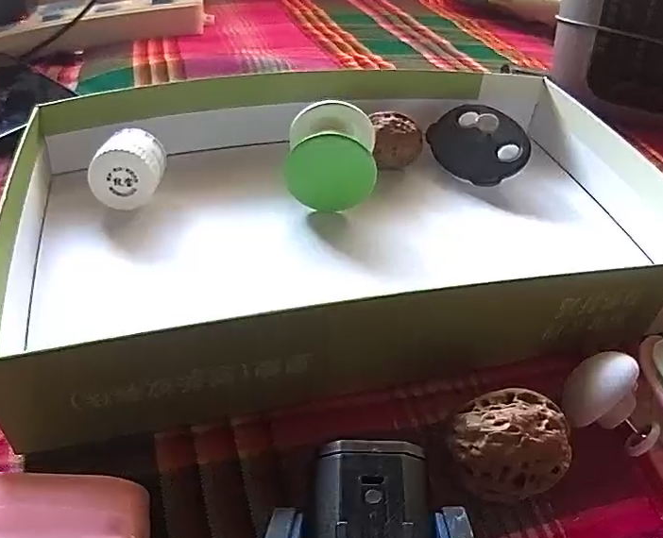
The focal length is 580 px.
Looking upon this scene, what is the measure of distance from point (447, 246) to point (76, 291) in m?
0.130

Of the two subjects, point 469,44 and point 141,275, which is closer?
point 141,275

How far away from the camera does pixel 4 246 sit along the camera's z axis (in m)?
0.152

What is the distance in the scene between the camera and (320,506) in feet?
0.353

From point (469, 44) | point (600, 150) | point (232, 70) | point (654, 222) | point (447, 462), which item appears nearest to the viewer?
point (447, 462)

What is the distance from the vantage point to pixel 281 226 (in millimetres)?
211

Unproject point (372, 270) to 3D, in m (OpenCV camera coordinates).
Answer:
(0.014, 0.000, 0.196)

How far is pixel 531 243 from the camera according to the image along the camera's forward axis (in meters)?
0.218

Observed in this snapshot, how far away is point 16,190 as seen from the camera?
0.567 ft

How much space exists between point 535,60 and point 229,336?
390 mm

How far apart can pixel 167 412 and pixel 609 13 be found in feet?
1.033

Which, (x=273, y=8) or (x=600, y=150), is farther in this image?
(x=273, y=8)

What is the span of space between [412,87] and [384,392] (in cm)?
15.8

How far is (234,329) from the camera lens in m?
0.126

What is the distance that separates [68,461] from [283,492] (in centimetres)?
5.7

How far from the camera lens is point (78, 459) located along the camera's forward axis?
133mm

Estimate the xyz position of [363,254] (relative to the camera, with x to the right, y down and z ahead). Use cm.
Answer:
(1.1, -0.5, 20.2)

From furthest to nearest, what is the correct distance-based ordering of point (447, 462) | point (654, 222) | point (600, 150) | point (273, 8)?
point (273, 8) → point (600, 150) → point (654, 222) → point (447, 462)

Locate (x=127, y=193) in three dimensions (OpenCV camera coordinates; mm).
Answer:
(-76, -30, 208)

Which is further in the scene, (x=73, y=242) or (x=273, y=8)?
(x=273, y=8)

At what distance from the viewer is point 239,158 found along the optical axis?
246 mm

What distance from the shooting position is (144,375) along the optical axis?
5.00 inches

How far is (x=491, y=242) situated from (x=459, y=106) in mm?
78
